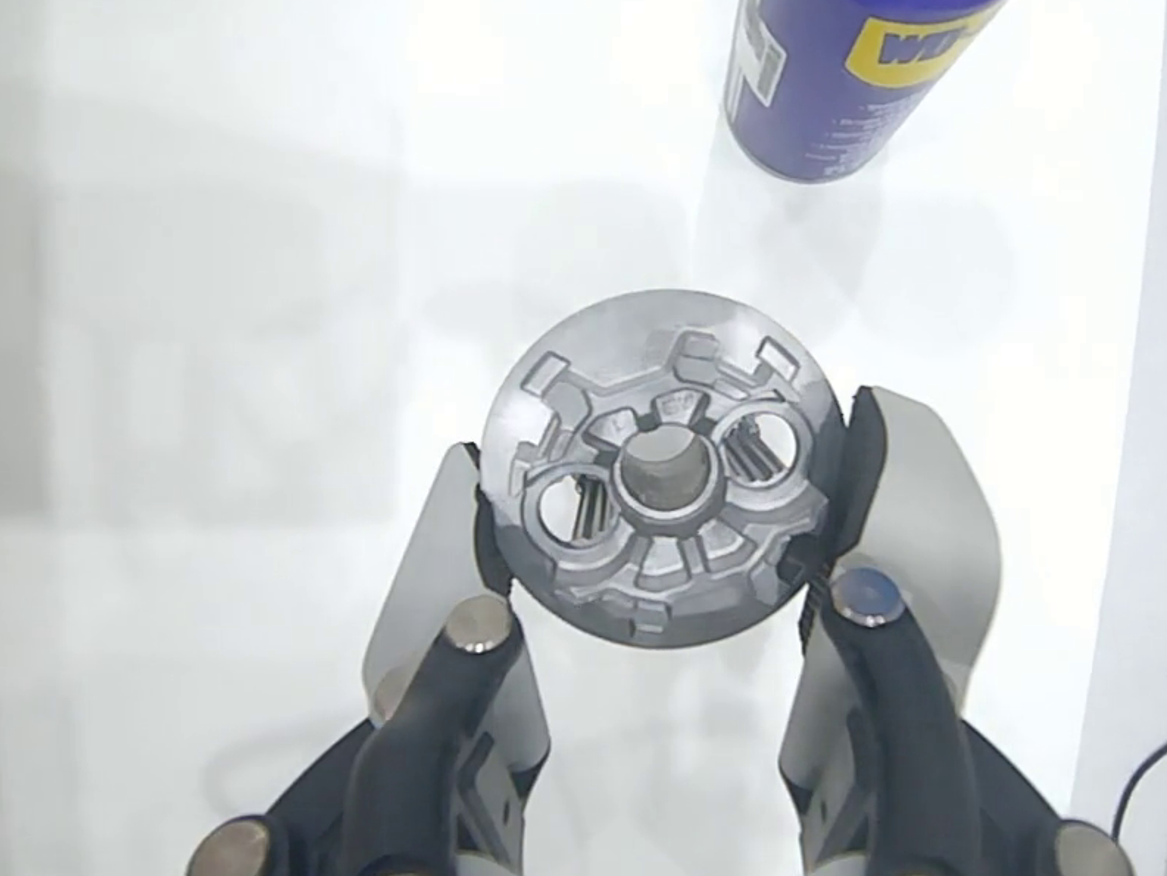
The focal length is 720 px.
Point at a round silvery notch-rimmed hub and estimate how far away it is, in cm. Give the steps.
Location: (655, 410)
Opposite edges: (600, 637), (713, 296)
Apparent span = sqrt((713 - 600)^2 + (637 - 296)^2) = 359 px
Physical span: about 5.3 cm
Depth = focal length * physical span / apparent span = 720 * 5.3 / 359 = 10.6 cm
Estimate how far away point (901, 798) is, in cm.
6.7
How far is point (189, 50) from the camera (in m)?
0.183
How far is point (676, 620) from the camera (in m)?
0.105
